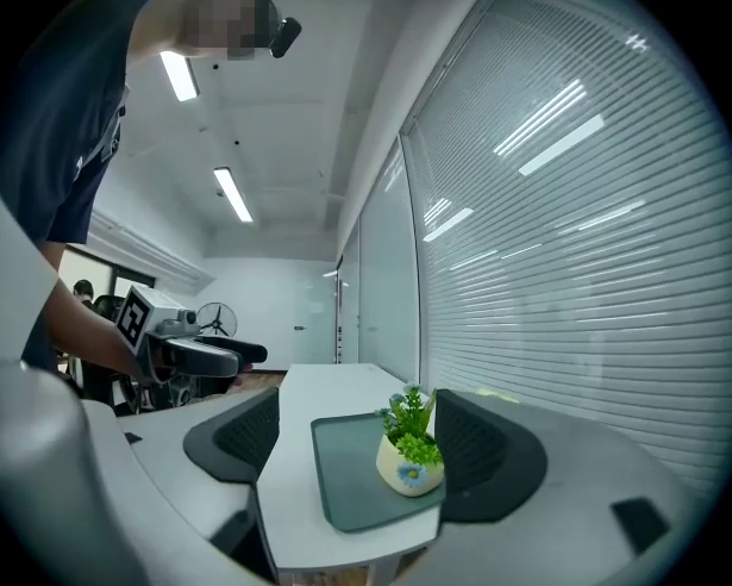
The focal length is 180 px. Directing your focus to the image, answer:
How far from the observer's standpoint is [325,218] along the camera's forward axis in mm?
3731

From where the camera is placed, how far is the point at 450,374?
0.59 metres

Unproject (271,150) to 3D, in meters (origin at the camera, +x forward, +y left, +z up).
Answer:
(2.002, 1.298, 2.024)

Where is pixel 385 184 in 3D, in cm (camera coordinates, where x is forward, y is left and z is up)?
(123.2, -14.4, 80.9)

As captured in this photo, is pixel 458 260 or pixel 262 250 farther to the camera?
pixel 262 250

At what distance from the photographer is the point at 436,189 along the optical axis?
664mm

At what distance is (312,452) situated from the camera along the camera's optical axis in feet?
0.96

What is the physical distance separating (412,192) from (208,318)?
4.18 metres

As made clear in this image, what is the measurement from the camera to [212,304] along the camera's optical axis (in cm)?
303.9

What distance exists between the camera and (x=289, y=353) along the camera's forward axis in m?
3.53

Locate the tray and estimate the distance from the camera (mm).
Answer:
(348,468), 247 mm

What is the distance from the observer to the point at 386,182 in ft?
3.96

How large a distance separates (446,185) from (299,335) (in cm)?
370.6

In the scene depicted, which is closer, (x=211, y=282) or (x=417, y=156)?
(x=417, y=156)

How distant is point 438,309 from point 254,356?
645mm

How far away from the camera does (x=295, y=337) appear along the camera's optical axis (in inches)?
141.31

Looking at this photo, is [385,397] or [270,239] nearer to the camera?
[385,397]

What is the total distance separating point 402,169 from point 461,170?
0.53 m
